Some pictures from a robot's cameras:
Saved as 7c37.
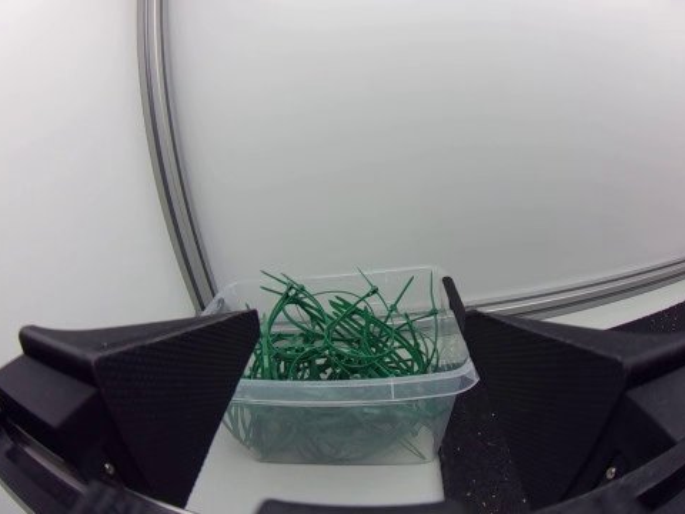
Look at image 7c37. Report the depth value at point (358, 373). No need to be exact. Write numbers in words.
thirty-one centimetres
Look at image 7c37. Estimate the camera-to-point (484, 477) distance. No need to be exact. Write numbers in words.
twenty-six centimetres
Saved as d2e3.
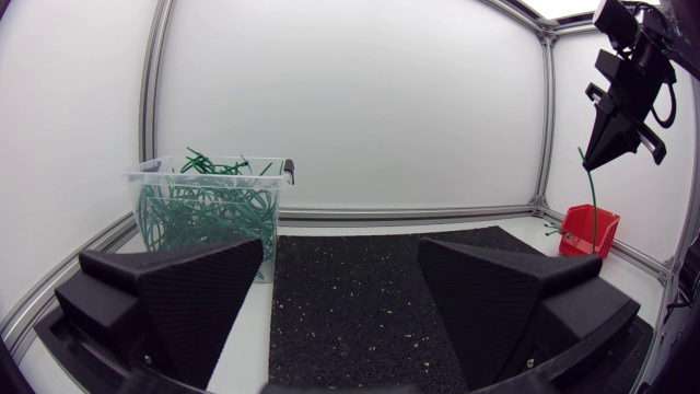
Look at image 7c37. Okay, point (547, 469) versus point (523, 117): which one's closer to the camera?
point (547, 469)
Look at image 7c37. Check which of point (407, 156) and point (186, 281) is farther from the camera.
point (186, 281)
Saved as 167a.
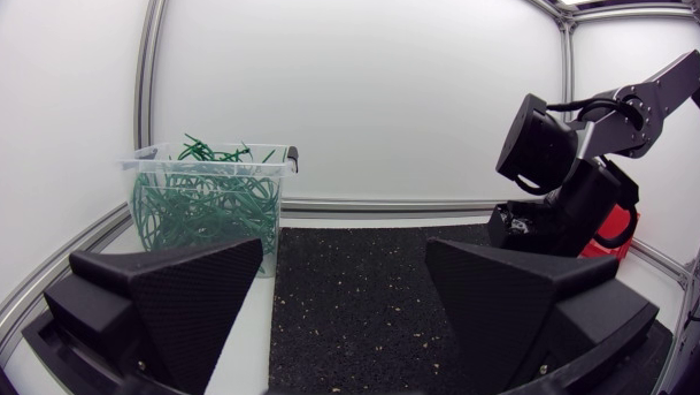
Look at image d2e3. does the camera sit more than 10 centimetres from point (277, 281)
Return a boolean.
true
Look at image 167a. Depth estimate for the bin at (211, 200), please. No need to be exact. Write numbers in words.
thirty-one centimetres
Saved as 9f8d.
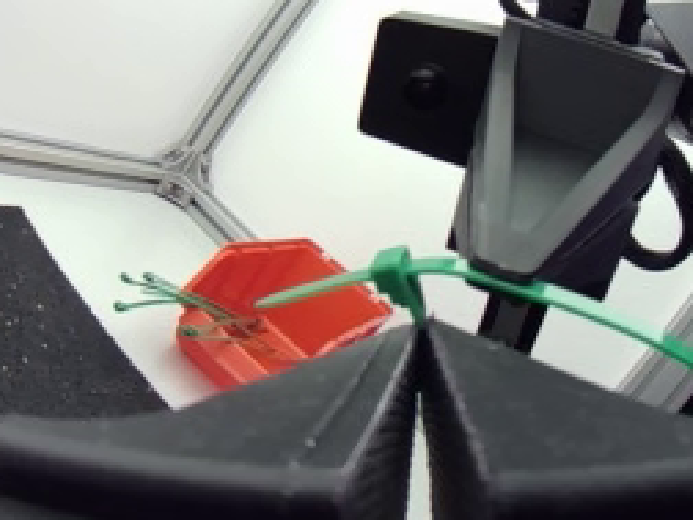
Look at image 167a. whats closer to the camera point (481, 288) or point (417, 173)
point (481, 288)
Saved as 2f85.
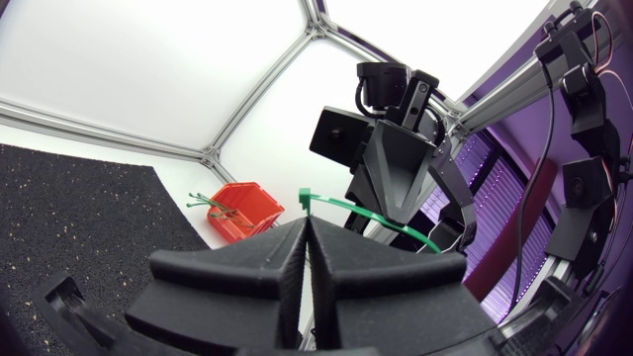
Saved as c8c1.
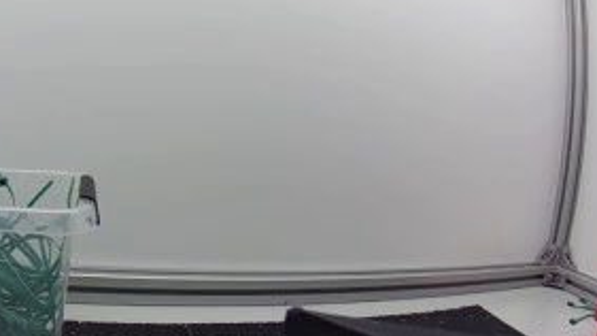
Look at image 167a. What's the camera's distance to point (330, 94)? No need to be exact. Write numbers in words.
fifty-seven centimetres
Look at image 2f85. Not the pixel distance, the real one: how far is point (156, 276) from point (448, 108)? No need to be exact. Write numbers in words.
ninety centimetres
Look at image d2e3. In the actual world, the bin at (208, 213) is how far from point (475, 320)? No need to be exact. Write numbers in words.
thirty-four centimetres
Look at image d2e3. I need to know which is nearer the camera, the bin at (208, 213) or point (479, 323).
point (479, 323)
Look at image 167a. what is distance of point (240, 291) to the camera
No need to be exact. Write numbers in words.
nine centimetres
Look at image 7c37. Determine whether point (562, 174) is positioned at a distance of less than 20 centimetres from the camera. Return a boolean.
false
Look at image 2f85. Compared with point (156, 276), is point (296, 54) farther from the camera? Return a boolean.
true
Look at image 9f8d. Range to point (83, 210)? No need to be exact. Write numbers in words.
seventy-three centimetres
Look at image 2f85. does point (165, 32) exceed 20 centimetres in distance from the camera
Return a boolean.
true
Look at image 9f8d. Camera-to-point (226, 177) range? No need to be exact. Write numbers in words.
ninety-five centimetres
